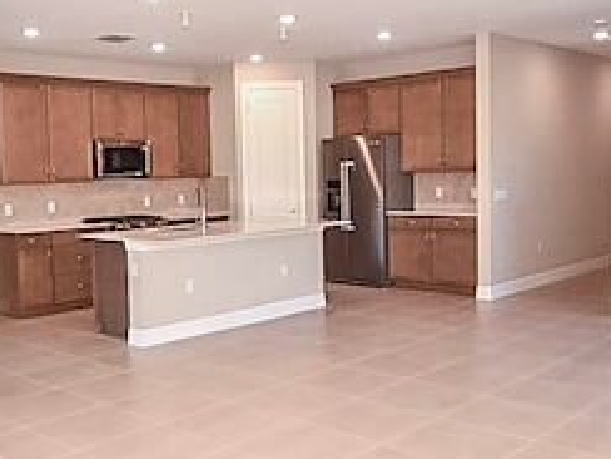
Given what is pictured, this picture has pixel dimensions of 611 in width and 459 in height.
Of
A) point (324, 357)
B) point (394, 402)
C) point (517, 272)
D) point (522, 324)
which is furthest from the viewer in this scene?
point (517, 272)

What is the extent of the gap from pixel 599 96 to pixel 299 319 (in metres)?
5.10

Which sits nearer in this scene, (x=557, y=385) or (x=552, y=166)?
(x=557, y=385)

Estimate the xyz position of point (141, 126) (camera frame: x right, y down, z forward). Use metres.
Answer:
(-1.87, -1.16, 8.54)

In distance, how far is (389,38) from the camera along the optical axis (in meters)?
7.96

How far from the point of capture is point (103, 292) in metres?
6.55

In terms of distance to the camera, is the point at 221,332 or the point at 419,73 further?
the point at 419,73

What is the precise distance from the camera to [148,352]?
5856mm

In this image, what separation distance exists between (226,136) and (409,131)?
2.14 m

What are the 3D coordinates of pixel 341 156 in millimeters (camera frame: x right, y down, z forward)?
(382, -844, 9081)

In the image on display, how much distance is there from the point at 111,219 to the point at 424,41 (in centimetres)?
382

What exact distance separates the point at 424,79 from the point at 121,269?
162 inches

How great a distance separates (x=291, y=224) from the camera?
7347 mm

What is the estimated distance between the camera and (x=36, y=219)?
797cm

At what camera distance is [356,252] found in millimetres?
9070

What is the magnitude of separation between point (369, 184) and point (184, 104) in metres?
2.35

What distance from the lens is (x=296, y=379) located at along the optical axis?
508 centimetres

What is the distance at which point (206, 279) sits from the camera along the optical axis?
6.54 meters

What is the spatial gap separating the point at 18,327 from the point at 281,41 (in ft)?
12.4

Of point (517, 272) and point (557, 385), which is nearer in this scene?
point (557, 385)

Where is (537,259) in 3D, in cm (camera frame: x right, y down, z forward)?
(248, 33, 879)

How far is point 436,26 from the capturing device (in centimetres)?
736

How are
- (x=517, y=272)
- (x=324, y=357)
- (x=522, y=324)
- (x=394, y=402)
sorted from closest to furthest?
(x=394, y=402) < (x=324, y=357) < (x=522, y=324) < (x=517, y=272)
